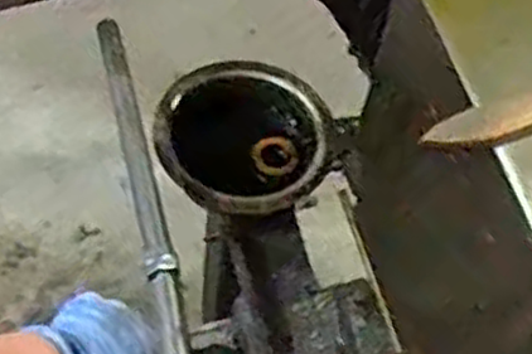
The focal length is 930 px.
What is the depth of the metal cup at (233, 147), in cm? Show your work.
Edges: (152, 138), (336, 138)
True size ≈ 13.8 cm
Size in pixels = 336 - 152 = 184 px
Depth = focal length * true size / size in pixels = 930 * 13.8 / 184 = 69.8 cm
